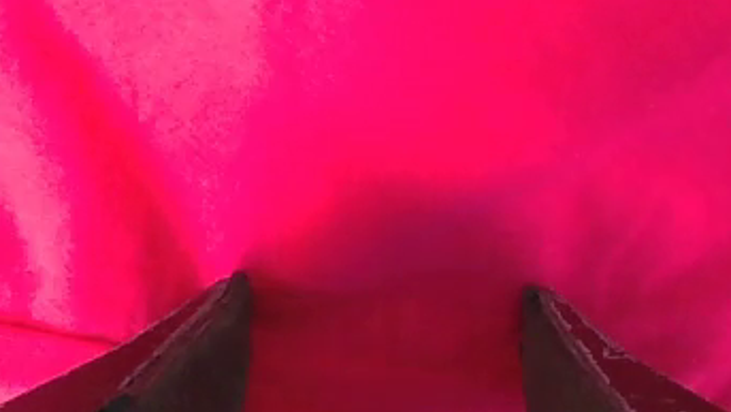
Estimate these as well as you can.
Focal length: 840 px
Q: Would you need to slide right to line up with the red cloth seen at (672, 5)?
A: yes
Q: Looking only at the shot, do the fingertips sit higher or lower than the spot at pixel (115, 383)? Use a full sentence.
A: In the shot, the fingertips appear higher than the spot at pixel (115, 383).
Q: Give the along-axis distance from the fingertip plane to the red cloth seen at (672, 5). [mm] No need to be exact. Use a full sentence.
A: In the pointing direction, the distance still to close between the jaws and the red cloth seen at (672, 5) is 27 mm.
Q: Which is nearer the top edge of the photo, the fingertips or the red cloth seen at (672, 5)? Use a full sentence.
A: The red cloth seen at (672, 5) is nearer the top of the photo than the fingertips.
